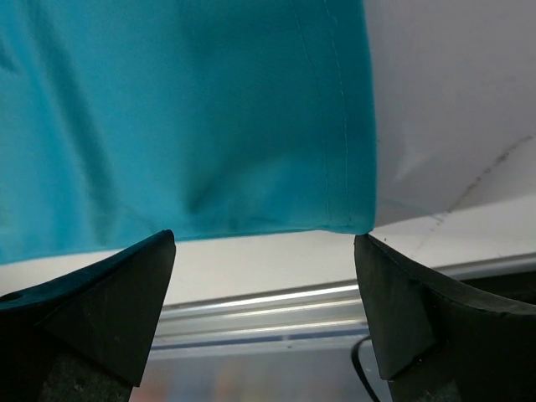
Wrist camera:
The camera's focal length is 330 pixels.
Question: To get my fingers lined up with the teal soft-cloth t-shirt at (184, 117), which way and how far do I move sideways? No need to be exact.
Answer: Just about 1 inch to the left.

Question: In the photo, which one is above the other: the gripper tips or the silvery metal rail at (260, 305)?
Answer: In the photo, the gripper tips are above the silvery metal rail at (260, 305).

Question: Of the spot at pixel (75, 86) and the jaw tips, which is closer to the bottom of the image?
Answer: The jaw tips are nearer the bottom of the image than the spot at pixel (75, 86).

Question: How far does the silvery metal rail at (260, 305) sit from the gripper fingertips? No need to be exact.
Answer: Around 4 inches, I'd say.

